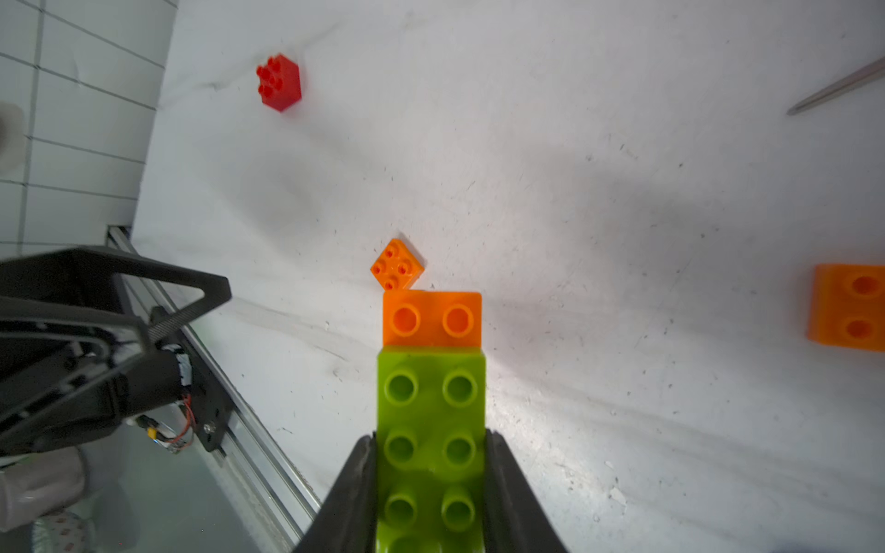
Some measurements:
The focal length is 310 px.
> Suppose both were swapped for identical balls at the same spots. Which ball would appear tinier, the long lime green brick seen at x=431, y=381 or the orange cap brick seen at x=398, y=269?
the orange cap brick
> If the camera may only move in a straight line, which of the long lime green brick seen at x=431, y=381 or the orange cap brick seen at x=398, y=269 is the shorter trip to bump?
the long lime green brick
> If y coordinates were measured upward from the bottom edge of the photo, which of the long lime green brick seen at x=431, y=381 or the orange cap brick seen at x=398, y=269 would have the larger y?
the orange cap brick
> Turn the image a quarter turn anticlockwise: which of the orange cap brick seen at x=398, y=269 or the long lime green brick seen at x=431, y=381 is then nearer the right-hand edge?
the long lime green brick
